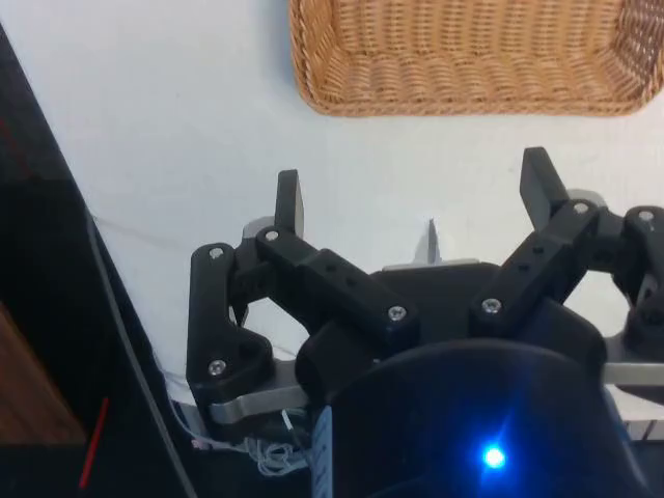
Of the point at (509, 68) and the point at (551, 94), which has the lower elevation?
point at (509, 68)
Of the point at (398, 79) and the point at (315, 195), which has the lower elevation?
point at (315, 195)
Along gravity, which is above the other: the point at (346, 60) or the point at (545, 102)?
point at (545, 102)
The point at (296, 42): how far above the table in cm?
6.1
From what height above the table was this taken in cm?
52.0
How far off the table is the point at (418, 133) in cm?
0.0
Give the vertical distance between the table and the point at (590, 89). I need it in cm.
3.7
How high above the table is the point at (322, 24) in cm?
2.6
